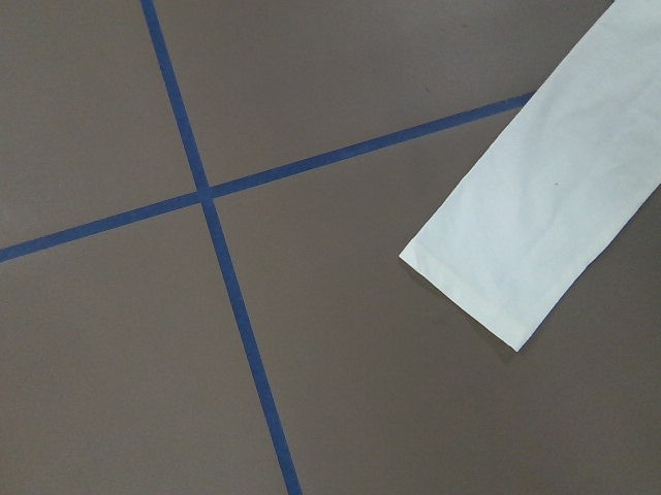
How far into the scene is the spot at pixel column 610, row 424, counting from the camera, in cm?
37.7
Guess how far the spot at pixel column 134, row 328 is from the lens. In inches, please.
14.5
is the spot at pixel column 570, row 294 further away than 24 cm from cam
Yes.
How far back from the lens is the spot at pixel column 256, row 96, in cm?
39.9
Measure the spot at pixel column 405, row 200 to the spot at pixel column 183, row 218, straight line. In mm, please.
180
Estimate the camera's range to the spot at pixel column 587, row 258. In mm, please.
389
